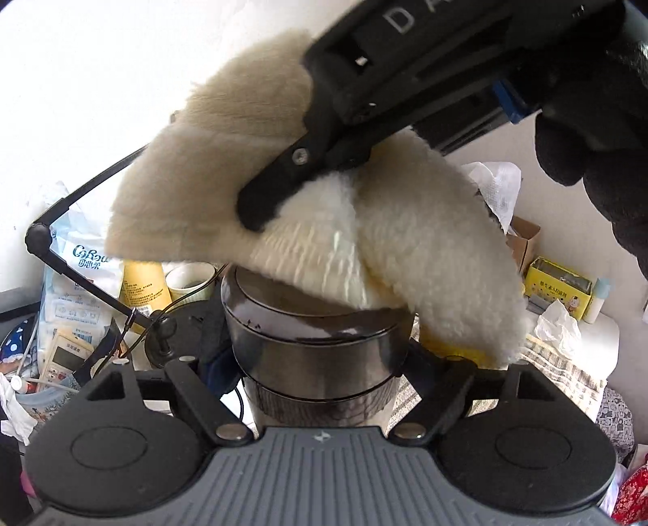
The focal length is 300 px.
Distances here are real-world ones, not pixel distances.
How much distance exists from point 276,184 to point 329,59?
0.048 meters

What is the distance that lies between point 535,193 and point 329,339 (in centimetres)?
63.2

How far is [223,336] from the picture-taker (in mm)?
110

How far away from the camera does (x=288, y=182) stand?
3.44 inches

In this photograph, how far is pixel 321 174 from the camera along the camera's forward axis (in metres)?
0.085

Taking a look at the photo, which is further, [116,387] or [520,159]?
[520,159]

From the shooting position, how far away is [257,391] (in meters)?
0.103

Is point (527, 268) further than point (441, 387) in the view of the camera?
Yes

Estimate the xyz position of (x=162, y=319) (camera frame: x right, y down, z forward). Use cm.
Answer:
(-19.3, 6.0, 32.9)

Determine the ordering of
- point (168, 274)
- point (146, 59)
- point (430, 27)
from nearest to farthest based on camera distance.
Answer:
point (430, 27)
point (146, 59)
point (168, 274)

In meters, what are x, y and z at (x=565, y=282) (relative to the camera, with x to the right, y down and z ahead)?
(0.448, 0.024, 0.421)

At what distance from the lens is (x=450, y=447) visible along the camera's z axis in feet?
0.168

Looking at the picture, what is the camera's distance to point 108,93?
1.027 feet

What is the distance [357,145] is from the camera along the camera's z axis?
0.069 m

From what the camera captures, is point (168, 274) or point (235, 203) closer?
point (235, 203)

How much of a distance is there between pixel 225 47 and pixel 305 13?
19.5cm

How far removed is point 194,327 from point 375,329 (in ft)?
1.228

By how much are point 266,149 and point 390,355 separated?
0.249 feet

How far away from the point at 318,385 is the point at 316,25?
655mm

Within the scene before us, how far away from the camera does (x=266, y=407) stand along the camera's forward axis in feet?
0.343

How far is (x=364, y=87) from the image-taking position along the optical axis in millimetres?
46

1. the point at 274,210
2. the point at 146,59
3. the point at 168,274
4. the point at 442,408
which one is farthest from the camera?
the point at 168,274

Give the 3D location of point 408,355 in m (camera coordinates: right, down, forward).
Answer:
(0.035, 0.034, 0.115)
